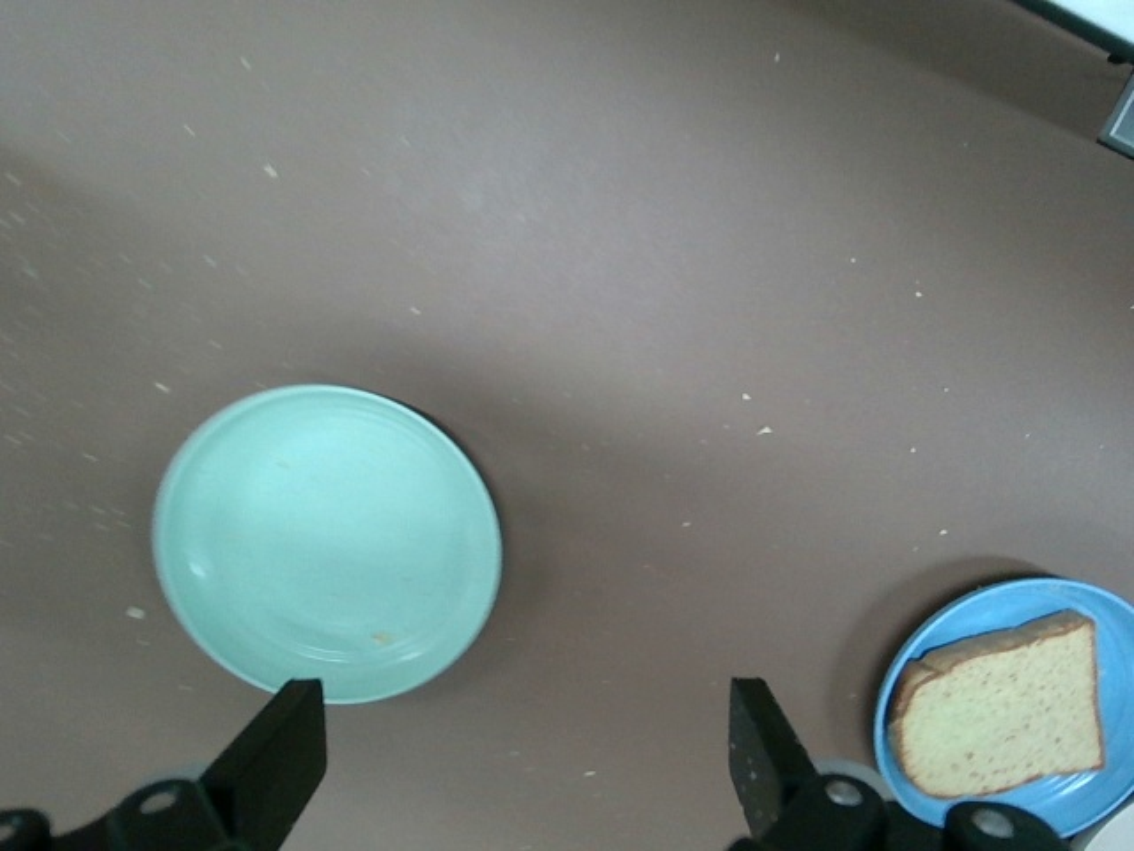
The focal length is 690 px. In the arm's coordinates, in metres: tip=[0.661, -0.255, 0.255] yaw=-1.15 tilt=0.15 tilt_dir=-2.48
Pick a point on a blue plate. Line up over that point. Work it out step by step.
Blue plate: pixel (328, 530)
Spot straight below the gripper: (539, 436)
Error right in the picture ≈ -0.132 m
Error up in the picture ≈ -0.054 m
Picture right, in the arm's axes = (cos(yaw), sin(yaw)) = (cos(-1.15), sin(-1.15)) = (0.408, -0.913)
Picture up, in the arm's axes = (-sin(yaw), cos(yaw)) = (0.913, 0.408)
Move = error right * picture right + error up * picture up = -0.132 * (0.408, -0.913) + (-0.054) * (0.913, 0.408) = (-0.103, 0.098) m
New position = tip + move = (0.661, -0.255) + (-0.103, 0.098) = (0.558, -0.157) m
Distance to move = sqrt((-0.103)^2 + 0.098^2) = 0.142 m
Lined up to begin with (within 0.02 m)? 0.142 >= 0.02, so no
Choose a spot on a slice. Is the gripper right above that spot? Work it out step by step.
Slice: pixel (994, 713)
Spot straight below the gripper: (539, 436)
Error right in the picture ≈ 0.292 m
Error up in the picture ≈ -0.190 m
Picture right, in the arm's axes = (cos(yaw), sin(yaw)) = (cos(-1.15), sin(-1.15)) = (0.408, -0.913)
Picture up, in the arm's axes = (-sin(yaw), cos(yaw)) = (0.913, 0.408)
Move = error right * picture right + error up * picture up = 0.292 * (0.408, -0.913) + (-0.190) * (0.913, 0.408) = (-0.054, -0.344) m
New position = tip + move = (0.661, -0.255) + (-0.054, -0.344) = (0.607, -0.599) m
Distance to move = sqrt((-0.054)^2 + (-0.344)^2) = 0.348 m
Lined up (within 0.02 m)? 0.348 >= 0.02, so no
